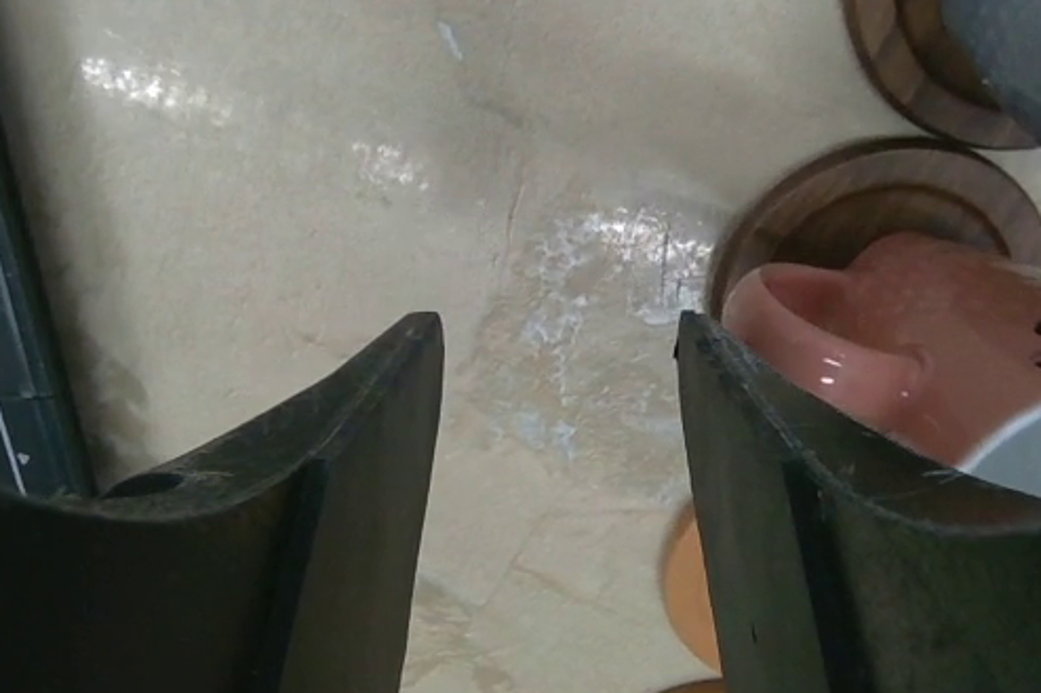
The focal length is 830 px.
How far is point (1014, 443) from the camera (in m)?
0.126
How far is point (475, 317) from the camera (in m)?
0.221
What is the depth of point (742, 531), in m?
0.095
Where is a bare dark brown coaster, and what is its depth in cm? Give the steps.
Location: (860, 192)
Edges: (727, 237), (1026, 197)
Apparent span = √((1026 − 727)² + (237 − 197)²) = 302 px
Real span ≈ 7.5 cm
Distance = focal length × real span ÷ apparent span = 830 × 7.5 ÷ 302 = 20.6 cm
